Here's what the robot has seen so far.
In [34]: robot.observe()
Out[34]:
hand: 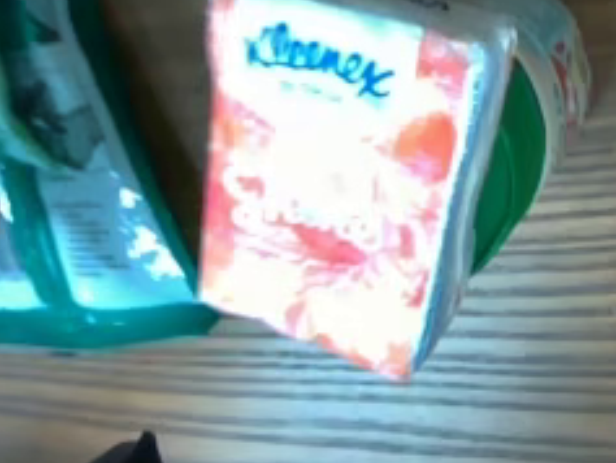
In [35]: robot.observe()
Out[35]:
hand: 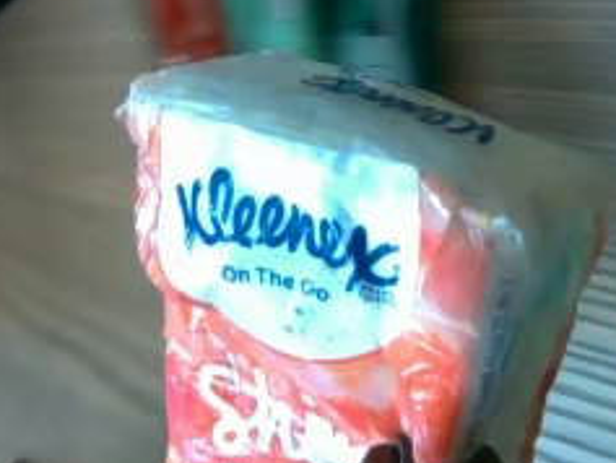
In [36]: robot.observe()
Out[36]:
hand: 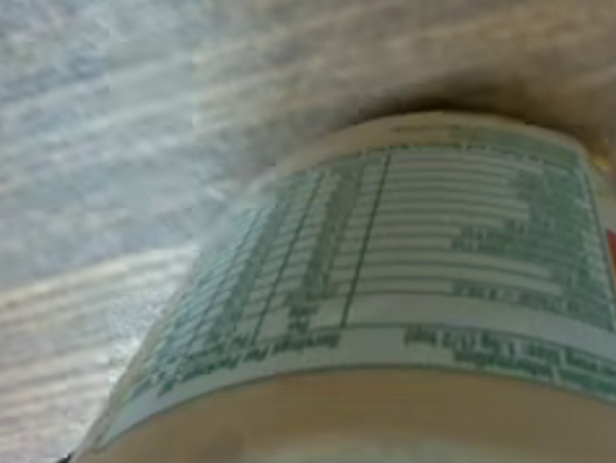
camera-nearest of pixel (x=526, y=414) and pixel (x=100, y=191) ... pixel (x=526, y=414)
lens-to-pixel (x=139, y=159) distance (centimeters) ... 11.4
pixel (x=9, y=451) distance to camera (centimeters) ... 14.8
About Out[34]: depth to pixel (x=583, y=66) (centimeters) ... 21.9
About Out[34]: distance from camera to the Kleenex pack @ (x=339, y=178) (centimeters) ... 15.8
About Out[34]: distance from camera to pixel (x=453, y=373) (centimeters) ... 30.6
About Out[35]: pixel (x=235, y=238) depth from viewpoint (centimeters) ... 10.0
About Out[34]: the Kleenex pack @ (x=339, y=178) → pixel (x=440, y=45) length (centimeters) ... 3.3
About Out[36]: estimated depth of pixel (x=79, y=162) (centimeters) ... 11.6
